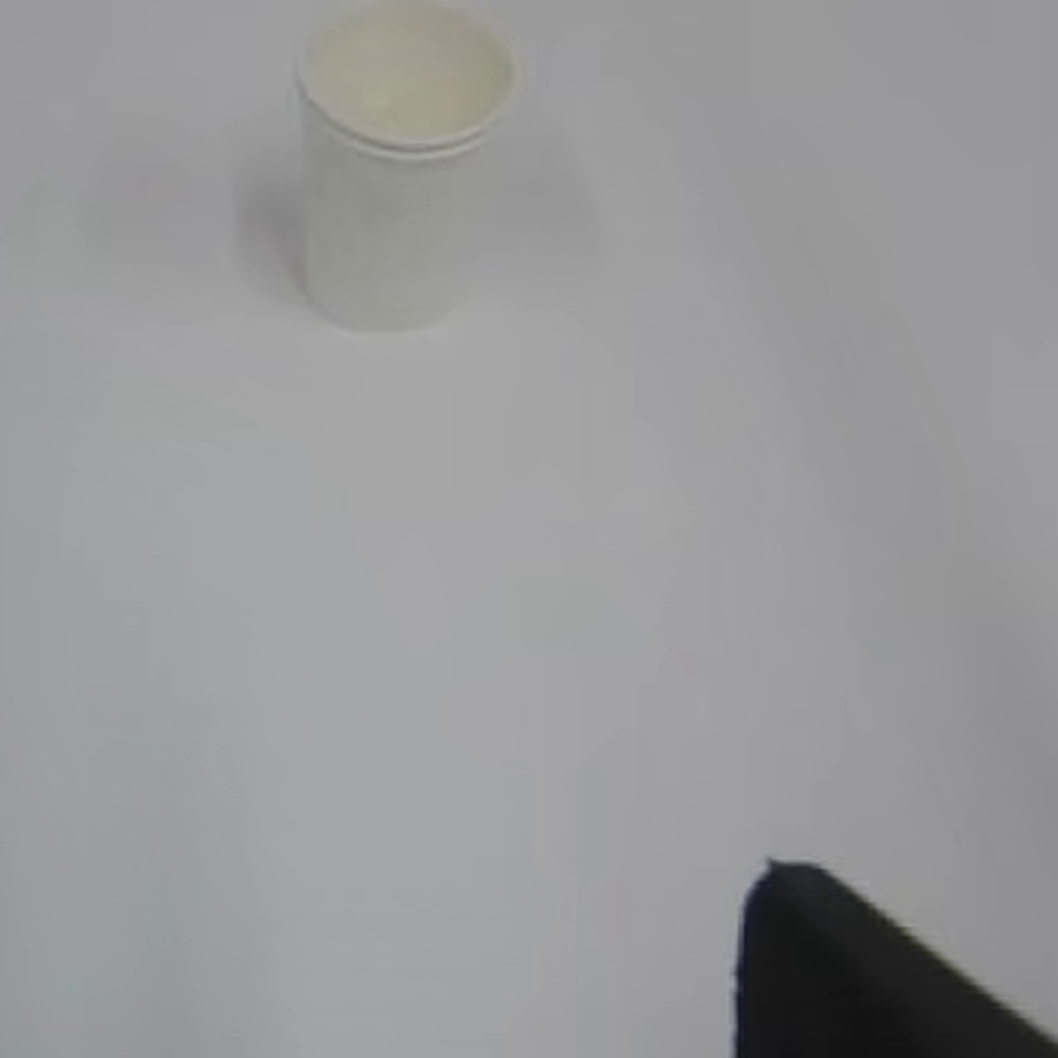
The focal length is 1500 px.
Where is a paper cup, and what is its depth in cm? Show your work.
Location: (407, 86)
Edges: (342, 325), (424, 3)
Size in the image = √((424 − 342)² + (325 − 3)²) = 332 px
Actual size ≈ 10.6 cm
Depth = focal length × actual size / size in the image = 1500 × 10.6 / 332 = 47.9 cm
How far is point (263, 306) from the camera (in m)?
0.523
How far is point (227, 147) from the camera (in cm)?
57.3
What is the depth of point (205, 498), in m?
0.469
